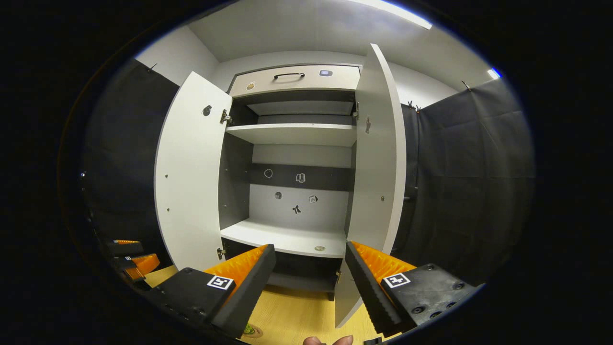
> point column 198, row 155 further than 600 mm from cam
no
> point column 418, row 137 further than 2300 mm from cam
no
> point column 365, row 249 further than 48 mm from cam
yes
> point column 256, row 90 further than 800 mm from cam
no
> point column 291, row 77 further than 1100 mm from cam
no
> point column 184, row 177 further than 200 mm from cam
yes
